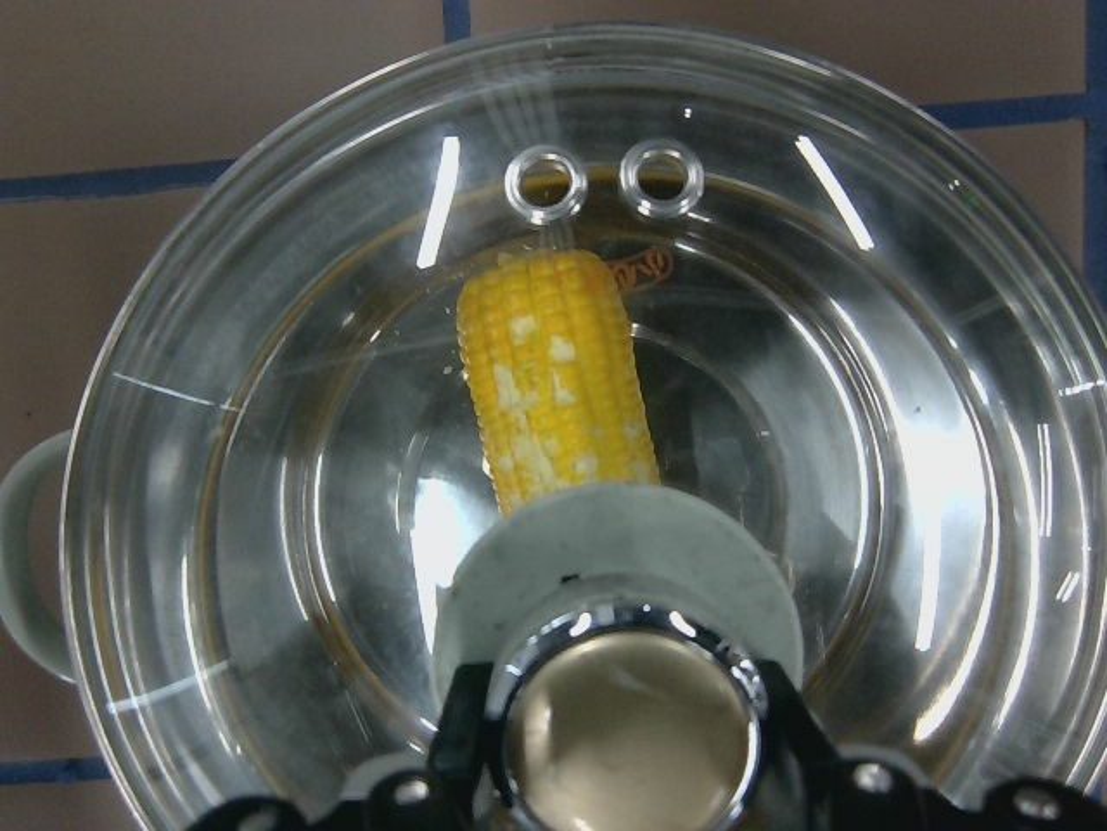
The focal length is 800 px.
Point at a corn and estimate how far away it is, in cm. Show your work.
Position in the image: (543, 324)
Endpoints: (471, 394), (632, 360)
Apparent span = √((632 − 471)² + (394 − 360)²) = 165 px
Actual span ≈ 4.8 cm
Distance from the camera = focal length × actual span / apparent span = 800 × 4.8 / 165 = 23.3 cm
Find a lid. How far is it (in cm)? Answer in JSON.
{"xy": [870, 354], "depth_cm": 23.5}
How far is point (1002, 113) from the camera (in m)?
0.30
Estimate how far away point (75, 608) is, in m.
0.18
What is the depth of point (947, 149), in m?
0.18
